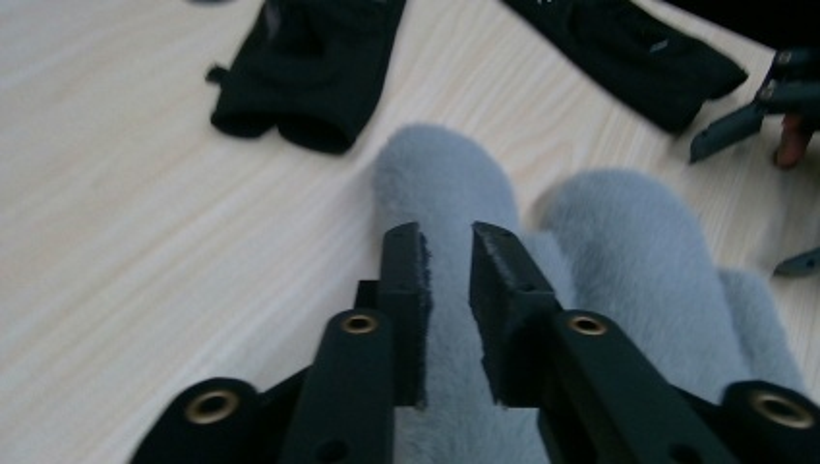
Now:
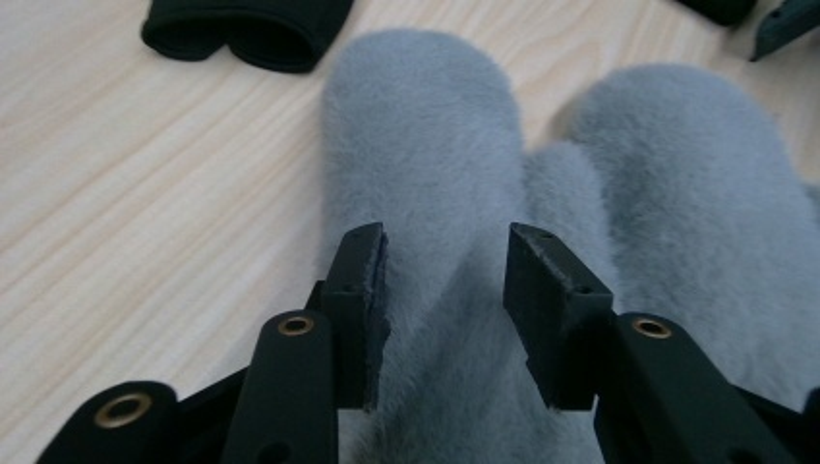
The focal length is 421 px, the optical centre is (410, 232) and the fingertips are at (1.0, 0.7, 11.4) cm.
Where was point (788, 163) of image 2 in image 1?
[706, 254]
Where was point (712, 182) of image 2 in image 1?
[648, 267]
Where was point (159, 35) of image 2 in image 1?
[224, 121]
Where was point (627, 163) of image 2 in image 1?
[588, 249]
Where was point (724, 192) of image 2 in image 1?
[656, 275]
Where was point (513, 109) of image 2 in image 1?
[504, 190]
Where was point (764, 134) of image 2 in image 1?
[689, 230]
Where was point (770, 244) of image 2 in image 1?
[688, 316]
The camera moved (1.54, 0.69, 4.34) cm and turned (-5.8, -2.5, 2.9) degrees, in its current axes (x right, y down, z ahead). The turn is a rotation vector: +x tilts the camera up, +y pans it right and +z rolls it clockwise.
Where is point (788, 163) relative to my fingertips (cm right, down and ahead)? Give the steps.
Match in image 1: (706, 254)
Lens distortion: small
Corrected for the turn = (706, 254) rotated by (5.8, 2.5, -2.9) degrees = (735, 195)
Shift in x = 735 - 788 = -53 px
Pixels from centre = 735 - 410 = 325 px
Depth = (focal length × move right - pixels from centre × move ahead) / shift = (421 × 1.54 - 325 × 4.34) / (-53) = (648.34 - 1410.5) / (-53) = -762.16 / (-53) = 14.4 cm
Right of the camera ≈ 13.1 cm
Down from the camera ≈ -2.4 cm
From the fingertips = (right, down, depth) - fingertips = (13.1, -2.4, 14.4) - (1.0, 0.7, 11.4) = (12.1, -3.1, 3.0) cm
Between the fingers? no
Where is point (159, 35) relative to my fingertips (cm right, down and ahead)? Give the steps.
Match in image 1: (224, 121)
Lens distortion: small
Corrected for the turn = (224, 121) rotated by (5.8, 2.5, -2.9) degrees = (234, 86)
Shift in x = 234 - 159 = 75 px
Pixels from centre = 234 - 410 = -176 px
Depth = (focal length × move right - pixels from centre × move ahead) / shift = (421 × 1.54 - (-176) × 4.34) / 75 = (648.34 - (-763.84)) / 75 = 1412.18 / 75 = 18.8 cm
Right of the camera = (x - centre x) × depth / focal length = (159 - 410) × 18.8 / 421 = -11.2 cm
Down from the camera = (y - centre y) × depth / focal length = (35 - 232) × 18.8 / 421 = -8.8 cm
From the fingertips = (right, down, depth) - fingertips = (-11.2, -8.8, 18.8) - (1.0, 0.7, 11.4) = (-12.2, -9.5, 7.4) cm
Between the fingers? no
